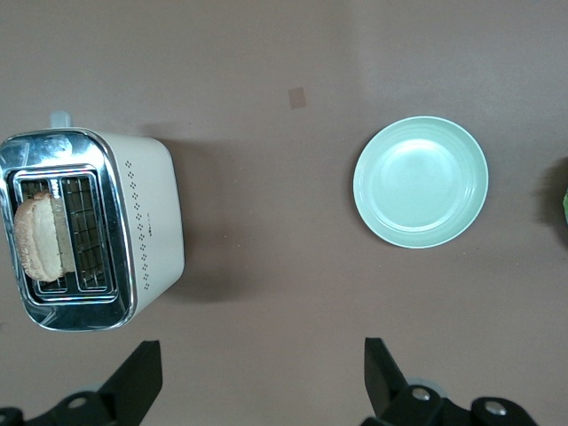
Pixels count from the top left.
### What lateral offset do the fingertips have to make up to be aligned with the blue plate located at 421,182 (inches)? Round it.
Right: 9 inches

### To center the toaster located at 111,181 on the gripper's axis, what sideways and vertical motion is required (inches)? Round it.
Left: 8 inches / up: 3 inches

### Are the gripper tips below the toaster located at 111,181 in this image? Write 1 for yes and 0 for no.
1

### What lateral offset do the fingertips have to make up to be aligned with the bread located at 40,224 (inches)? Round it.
Left: 10 inches

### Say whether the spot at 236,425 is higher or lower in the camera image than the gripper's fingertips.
Lower

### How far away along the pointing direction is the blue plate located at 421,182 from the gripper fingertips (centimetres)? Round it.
Around 38 centimetres

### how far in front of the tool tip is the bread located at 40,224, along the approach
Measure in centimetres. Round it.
Around 22 centimetres

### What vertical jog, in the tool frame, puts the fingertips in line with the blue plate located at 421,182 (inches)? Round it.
Up: 3 inches

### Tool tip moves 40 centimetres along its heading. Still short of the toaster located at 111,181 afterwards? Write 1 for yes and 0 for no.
0

